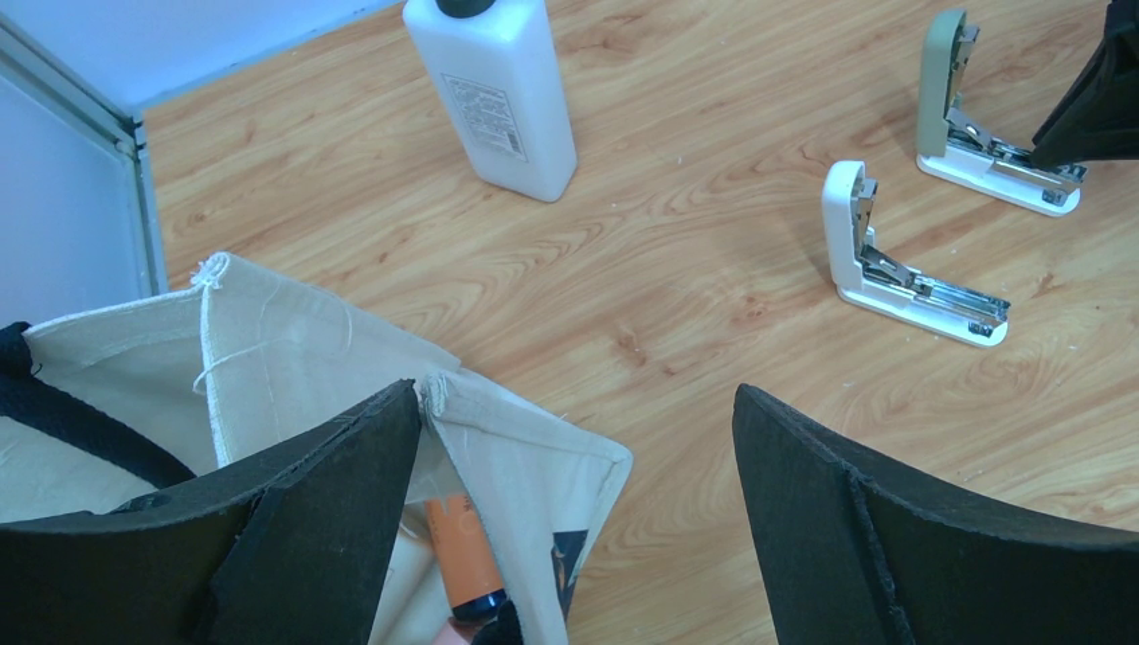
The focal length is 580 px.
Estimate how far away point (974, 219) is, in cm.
40.9
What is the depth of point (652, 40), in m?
0.504
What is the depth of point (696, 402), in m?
0.389
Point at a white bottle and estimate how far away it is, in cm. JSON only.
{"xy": [484, 39], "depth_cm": 31.4}
